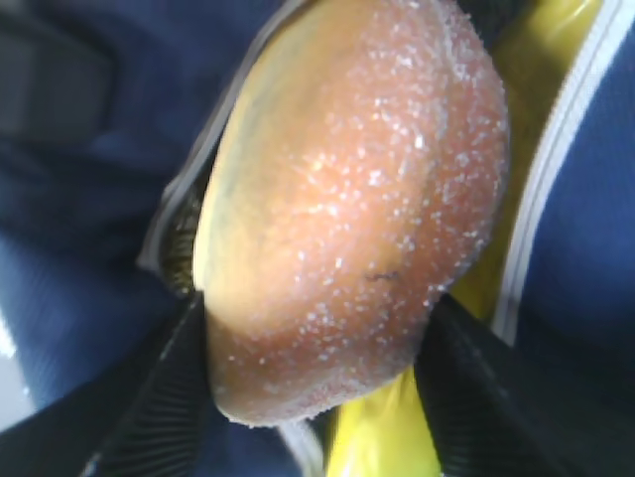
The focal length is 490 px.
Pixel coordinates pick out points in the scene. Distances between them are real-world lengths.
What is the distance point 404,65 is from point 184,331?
64 mm

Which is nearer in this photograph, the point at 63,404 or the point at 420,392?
the point at 63,404

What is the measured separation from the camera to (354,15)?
83mm

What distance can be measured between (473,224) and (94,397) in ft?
0.240

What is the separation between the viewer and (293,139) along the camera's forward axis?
84mm

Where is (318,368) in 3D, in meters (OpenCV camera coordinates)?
(0.000, 0.028, 0.093)

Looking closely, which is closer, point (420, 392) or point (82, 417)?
point (82, 417)

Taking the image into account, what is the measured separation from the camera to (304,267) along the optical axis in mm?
85

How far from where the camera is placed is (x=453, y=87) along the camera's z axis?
0.086m

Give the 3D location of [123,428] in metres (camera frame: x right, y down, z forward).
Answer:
(-0.027, 0.028, 0.066)

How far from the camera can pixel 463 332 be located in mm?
93

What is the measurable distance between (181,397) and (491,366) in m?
0.057

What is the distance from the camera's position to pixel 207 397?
0.358 feet

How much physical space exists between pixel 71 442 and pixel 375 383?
0.060m

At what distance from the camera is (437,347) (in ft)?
0.332

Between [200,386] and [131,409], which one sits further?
[200,386]

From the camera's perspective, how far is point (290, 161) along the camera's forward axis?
8.4 cm

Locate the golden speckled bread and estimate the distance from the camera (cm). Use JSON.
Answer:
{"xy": [347, 199], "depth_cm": 8.2}
